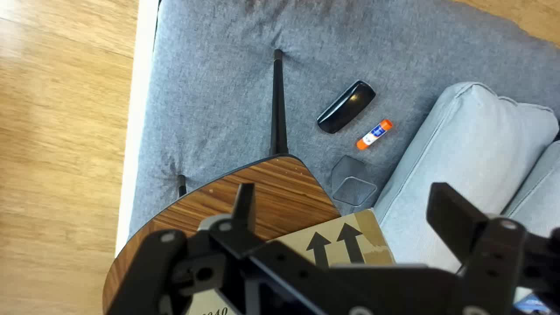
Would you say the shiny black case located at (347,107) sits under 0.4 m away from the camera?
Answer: No.
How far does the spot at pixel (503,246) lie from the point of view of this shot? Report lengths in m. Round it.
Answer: 0.10 m.
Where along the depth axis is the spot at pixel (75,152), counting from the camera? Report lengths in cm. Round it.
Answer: 133 cm.
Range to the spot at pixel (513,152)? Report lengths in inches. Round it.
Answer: 30 in.
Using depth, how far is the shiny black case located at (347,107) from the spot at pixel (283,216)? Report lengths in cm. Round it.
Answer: 50 cm.
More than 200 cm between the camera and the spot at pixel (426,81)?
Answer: No.
